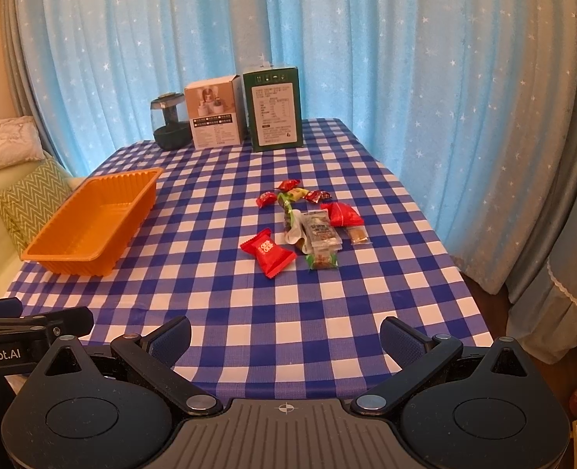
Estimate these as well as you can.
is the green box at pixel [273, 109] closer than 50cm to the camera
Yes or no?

No

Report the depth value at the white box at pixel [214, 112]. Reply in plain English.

Estimated at 70.3cm.

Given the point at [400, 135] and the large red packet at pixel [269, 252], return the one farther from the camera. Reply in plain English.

The more distant is the point at [400, 135].

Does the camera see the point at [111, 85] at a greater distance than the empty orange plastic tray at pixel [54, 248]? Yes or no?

Yes

